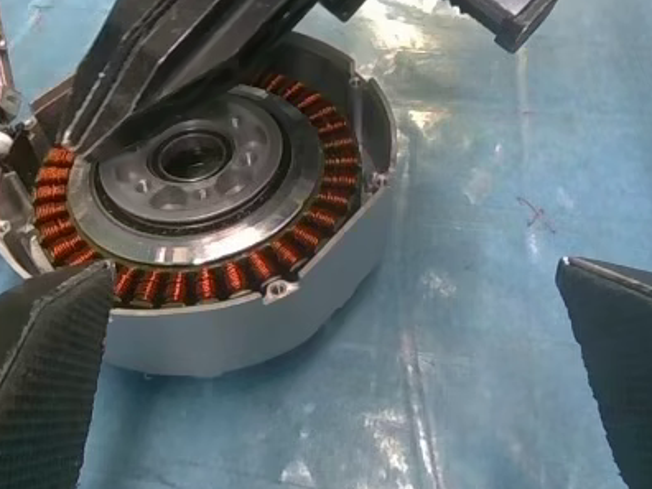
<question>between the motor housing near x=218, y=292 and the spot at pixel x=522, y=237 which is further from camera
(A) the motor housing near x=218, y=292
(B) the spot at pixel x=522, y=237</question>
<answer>(B)</answer>
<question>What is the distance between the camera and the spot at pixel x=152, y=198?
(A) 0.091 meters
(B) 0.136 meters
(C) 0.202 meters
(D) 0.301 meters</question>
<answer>(B)</answer>
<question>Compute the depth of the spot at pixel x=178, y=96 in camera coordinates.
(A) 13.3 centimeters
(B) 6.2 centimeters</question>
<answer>(A)</answer>
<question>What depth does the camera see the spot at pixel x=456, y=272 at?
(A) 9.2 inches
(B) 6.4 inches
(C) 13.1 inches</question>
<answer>(B)</answer>
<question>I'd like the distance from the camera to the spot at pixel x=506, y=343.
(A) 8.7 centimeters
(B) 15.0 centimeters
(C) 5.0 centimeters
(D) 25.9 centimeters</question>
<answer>(B)</answer>
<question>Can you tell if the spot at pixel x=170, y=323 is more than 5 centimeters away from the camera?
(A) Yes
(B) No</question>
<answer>(A)</answer>
